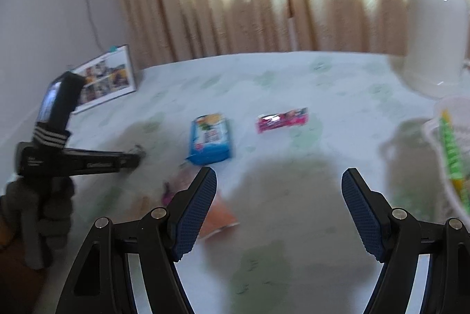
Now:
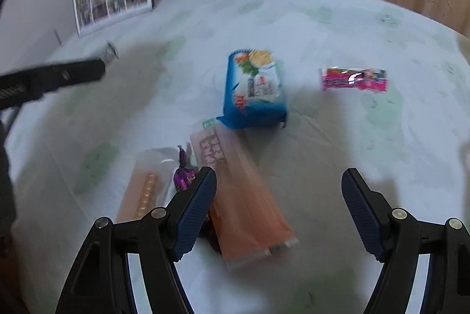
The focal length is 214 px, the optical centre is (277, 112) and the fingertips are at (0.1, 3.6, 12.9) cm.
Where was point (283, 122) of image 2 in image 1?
[230, 157]
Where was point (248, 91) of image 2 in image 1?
[204, 140]
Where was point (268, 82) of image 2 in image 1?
[217, 132]
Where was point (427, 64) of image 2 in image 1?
[353, 92]
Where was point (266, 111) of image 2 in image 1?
[216, 150]
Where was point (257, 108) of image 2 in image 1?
[209, 148]
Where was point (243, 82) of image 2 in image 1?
[201, 135]
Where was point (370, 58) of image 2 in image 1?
[300, 102]
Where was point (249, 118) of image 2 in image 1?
[205, 156]
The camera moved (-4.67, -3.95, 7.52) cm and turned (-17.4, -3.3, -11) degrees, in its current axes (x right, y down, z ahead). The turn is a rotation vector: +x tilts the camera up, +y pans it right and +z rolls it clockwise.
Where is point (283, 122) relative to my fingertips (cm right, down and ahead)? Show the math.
Same point in image 1: (230, 157)
Lens distortion: too large to triangulate
Depth ≈ 16.0 cm
Right of the camera = (x - centre x) · depth / focal length = (283 - 277) · 16.0 / 214 = 0.4 cm
Down from the camera = (y - centre y) · depth / focal length = (122 - 112) · 16.0 / 214 = 0.7 cm
Offset = (right, down, depth) - fingertips = (0.4, 0.7, 16.0) - (0.1, 3.6, 12.9) = (0.3, -2.9, 3.1) cm
Between the fingers? no
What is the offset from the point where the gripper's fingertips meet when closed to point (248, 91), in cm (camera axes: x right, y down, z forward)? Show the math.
Same point in image 1: (204, 140)
Lens distortion: too large to triangulate
Depth ≈ 16.3 cm
Right of the camera = (x - centre x) · depth / focal length = (248 - 277) · 16.3 / 214 = -2.2 cm
Down from the camera = (y - centre y) · depth / focal length = (91 - 112) · 16.3 / 214 = -1.6 cm
Offset = (right, down, depth) - fingertips = (-2.2, -1.6, 16.3) - (0.1, 3.6, 12.9) = (-2.3, -5.2, 3.4) cm
Between the fingers? no
